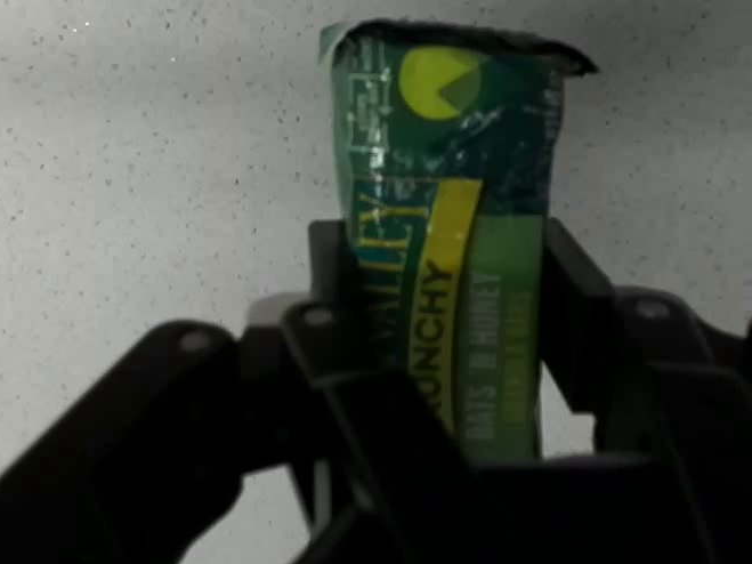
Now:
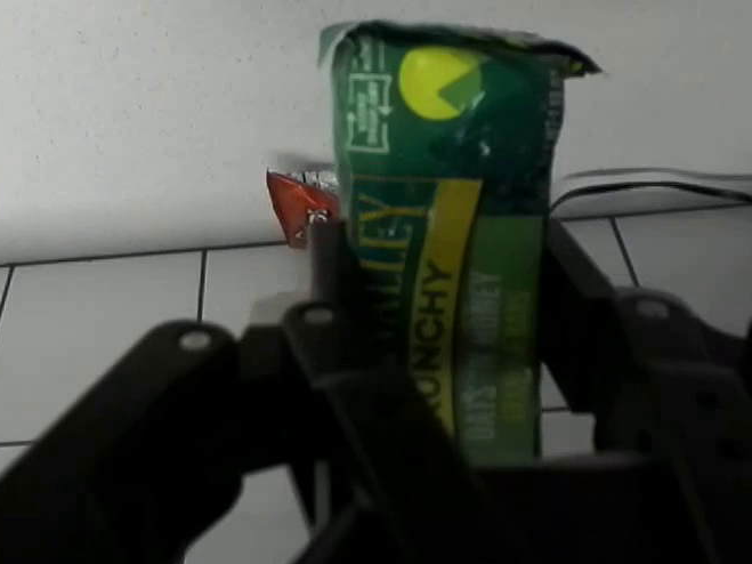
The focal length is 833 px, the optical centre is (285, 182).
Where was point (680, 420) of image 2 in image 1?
on the gripper
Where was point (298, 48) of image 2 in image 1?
hidden
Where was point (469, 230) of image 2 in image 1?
moved
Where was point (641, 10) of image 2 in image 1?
out of view
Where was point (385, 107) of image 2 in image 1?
moved
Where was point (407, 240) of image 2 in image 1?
moved
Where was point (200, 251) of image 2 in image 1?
out of view
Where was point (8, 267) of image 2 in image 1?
out of view
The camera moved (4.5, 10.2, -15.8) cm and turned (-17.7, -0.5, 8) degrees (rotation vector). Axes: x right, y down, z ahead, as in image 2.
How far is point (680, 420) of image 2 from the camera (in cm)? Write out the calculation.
Match in image 1: it moves with the camera, so can't triangulate
Depth by eye ≈ 9.2 cm
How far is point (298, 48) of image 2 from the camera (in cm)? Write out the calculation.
Match in image 1: hidden, so can't triangulate
Depth by eye ≈ 67.3 cm
